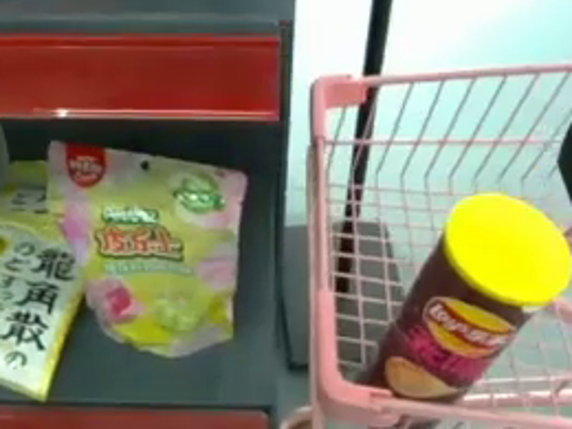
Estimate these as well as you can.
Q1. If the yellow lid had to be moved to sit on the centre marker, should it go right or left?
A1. Left.

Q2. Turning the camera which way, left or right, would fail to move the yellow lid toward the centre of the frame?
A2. Left.

